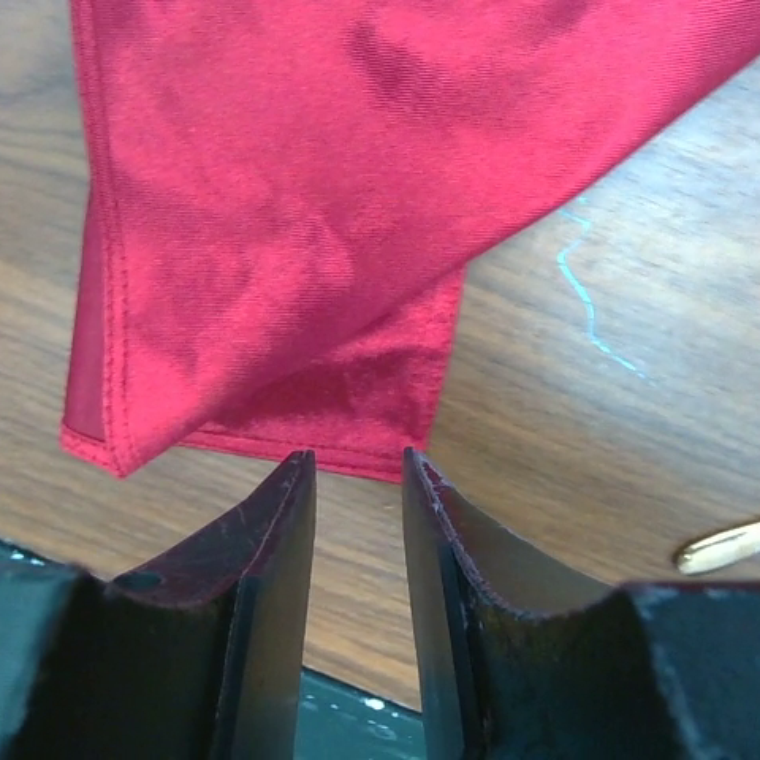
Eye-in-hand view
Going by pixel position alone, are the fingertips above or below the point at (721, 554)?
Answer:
Above.
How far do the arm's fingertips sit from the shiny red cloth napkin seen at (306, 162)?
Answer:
8.0 centimeters.
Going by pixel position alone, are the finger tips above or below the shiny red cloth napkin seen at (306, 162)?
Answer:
Below.
